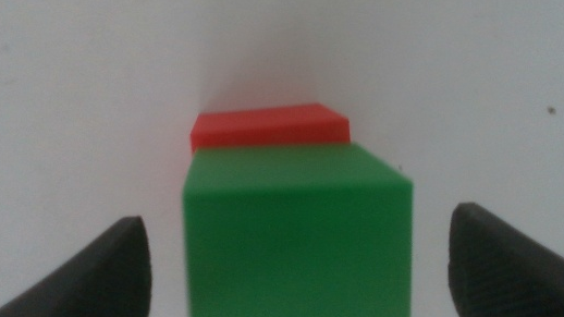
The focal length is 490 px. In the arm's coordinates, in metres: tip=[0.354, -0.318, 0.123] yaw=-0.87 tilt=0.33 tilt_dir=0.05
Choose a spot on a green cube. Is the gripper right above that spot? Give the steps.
Green cube: at (299, 209)
Spot straight below the gripper: (296, 238)
Error right in the picture: about 0.002 m
Error up in the picture: about 0.007 m
Picture right, in the arm's axes = (cos(yaw), sin(yaw)) = (cos(-0.87), sin(-0.87)) = (0.645, -0.764)
Picture up, in the arm's axes = (-sin(yaw), cos(yaw)) = (0.764, 0.645)
Move = error right * picture right + error up * picture up = 0.002 * (0.645, -0.764) + 0.007 * (0.764, 0.645) = (0.007, 0.003) m
Target = tip + move = (0.354, -0.318) + (0.007, 0.003) = (0.361, -0.315) m
Distance to move = sqrt(0.007^2 + 0.003^2) = 0.008 m
Lined up (within 0.02 m)? 0.008 < 0.02, so yes
